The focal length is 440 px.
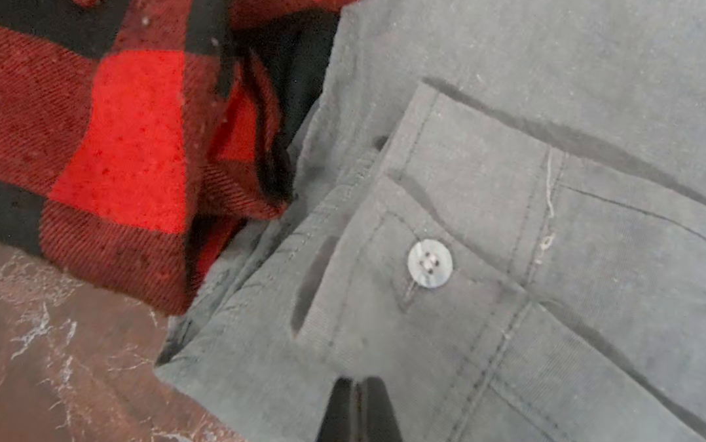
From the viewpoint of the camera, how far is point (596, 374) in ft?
0.448

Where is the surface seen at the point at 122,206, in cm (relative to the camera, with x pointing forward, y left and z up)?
(10.3, 5.3, 0.4)

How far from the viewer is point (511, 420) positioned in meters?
0.137

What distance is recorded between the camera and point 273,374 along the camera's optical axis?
150 millimetres

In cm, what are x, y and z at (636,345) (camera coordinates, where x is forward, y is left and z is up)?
(13.9, -8.7, -3.4)

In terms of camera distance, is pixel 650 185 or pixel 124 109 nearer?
pixel 124 109

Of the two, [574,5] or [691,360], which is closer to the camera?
[691,360]

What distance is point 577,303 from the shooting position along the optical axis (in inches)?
5.50

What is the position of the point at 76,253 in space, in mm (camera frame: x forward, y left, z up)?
(108, 65, -6)

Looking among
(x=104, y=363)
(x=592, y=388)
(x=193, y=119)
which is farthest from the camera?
(x=104, y=363)

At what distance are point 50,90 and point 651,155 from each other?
0.191m

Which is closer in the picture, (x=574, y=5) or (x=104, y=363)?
(x=574, y=5)

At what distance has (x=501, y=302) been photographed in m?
0.138

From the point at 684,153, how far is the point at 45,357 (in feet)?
0.826

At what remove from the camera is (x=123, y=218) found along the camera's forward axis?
0.103m

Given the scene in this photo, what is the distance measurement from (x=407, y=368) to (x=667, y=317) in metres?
0.082

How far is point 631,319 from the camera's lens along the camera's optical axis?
0.139m

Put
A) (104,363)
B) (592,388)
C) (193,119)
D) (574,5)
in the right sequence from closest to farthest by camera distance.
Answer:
(193,119) → (592,388) → (574,5) → (104,363)

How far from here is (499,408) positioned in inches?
5.43

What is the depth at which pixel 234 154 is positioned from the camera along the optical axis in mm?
130

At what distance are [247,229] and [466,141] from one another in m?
0.077

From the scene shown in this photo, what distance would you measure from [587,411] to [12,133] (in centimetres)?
17.2

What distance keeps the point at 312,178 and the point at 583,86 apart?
0.347 feet
